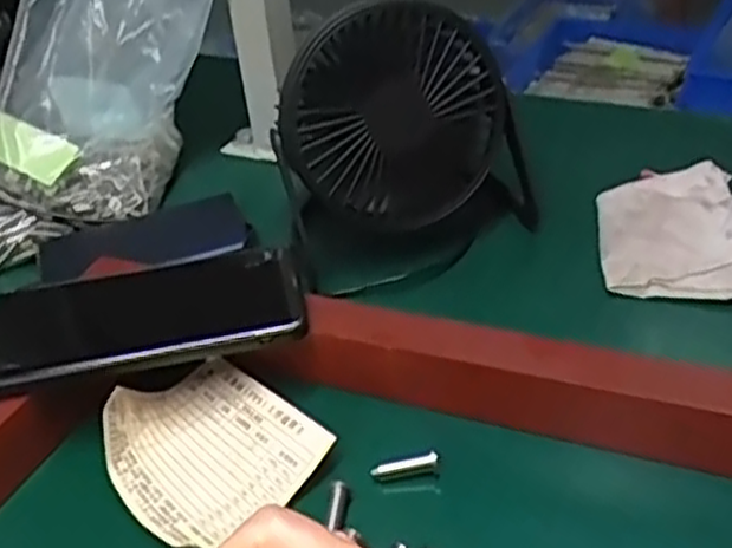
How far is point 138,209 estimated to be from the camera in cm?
58.1

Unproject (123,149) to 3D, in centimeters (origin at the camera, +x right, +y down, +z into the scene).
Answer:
(-16.6, -8.6, 60.6)

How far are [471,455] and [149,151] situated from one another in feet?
1.088

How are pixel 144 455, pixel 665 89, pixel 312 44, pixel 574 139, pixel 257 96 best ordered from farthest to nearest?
pixel 665 89, pixel 574 139, pixel 257 96, pixel 312 44, pixel 144 455

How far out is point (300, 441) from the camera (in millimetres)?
404

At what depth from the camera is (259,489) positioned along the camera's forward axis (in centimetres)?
39.3

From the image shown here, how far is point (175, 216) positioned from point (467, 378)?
26.7 centimetres

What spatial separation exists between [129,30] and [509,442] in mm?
379

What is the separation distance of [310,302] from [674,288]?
0.191 meters

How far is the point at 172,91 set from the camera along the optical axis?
58.7cm

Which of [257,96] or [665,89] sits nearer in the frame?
[257,96]

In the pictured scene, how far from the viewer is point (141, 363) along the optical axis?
0.415 metres

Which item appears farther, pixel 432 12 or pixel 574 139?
pixel 574 139

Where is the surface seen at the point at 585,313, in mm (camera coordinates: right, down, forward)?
(125, 23, 500)

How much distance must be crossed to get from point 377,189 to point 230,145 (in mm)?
201

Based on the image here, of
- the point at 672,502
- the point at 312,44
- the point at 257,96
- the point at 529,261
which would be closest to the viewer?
the point at 672,502

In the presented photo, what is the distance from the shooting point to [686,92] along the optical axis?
4.419 ft

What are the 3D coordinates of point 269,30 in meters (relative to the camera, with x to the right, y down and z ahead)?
(-0.065, -0.163, 0.591)

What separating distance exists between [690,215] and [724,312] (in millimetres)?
70

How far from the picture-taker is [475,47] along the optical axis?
49.8 cm

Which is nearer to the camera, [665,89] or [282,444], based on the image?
[282,444]

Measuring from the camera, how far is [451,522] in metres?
0.401

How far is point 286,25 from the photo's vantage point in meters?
0.596
